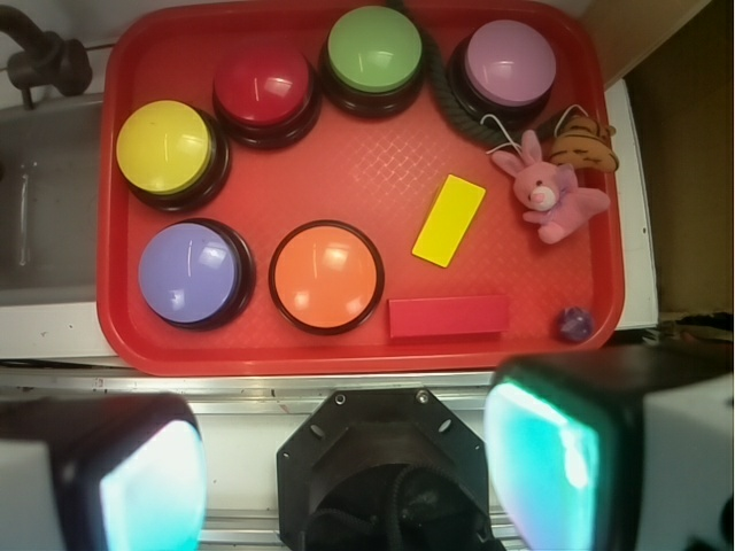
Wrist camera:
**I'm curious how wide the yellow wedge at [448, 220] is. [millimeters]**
31 millimeters.

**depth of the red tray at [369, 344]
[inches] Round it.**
11 inches.

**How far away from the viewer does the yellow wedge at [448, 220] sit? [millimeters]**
284 millimeters.

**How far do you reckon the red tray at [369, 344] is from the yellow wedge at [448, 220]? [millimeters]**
111 millimeters.

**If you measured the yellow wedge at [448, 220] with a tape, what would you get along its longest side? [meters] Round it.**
0.06 meters.

